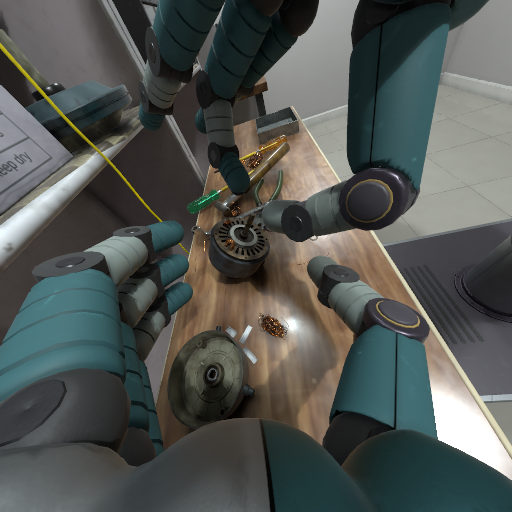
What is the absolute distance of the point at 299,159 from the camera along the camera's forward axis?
489 millimetres

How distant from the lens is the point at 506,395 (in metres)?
0.453

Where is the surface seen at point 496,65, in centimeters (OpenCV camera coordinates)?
(209.0, -165.5, 158.6)

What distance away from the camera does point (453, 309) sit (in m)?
0.583

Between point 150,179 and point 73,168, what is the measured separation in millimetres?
375

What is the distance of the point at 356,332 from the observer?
135 millimetres

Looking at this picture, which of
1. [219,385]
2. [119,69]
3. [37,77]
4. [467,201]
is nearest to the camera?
[219,385]

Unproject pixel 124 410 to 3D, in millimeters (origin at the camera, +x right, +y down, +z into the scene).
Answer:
(-36, 42, 50)

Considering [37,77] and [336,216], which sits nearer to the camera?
[336,216]

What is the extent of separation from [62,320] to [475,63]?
10.781ft

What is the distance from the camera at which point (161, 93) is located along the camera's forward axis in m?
0.175

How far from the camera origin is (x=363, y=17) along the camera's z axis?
0.080 m

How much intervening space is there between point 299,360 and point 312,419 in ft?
0.171

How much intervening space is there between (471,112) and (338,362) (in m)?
2.694

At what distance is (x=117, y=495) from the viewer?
3.1 cm

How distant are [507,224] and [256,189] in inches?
38.87

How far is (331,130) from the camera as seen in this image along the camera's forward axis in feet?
6.973

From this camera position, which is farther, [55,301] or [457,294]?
[457,294]

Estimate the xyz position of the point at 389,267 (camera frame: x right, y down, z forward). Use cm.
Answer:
(18.5, 1.6, 25.3)

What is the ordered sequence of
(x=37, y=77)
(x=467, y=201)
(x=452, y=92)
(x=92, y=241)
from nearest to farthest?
(x=37, y=77) < (x=92, y=241) < (x=467, y=201) < (x=452, y=92)

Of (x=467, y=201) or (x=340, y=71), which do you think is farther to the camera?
(x=340, y=71)

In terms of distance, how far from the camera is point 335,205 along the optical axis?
0.387 feet

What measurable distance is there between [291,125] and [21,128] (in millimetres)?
590
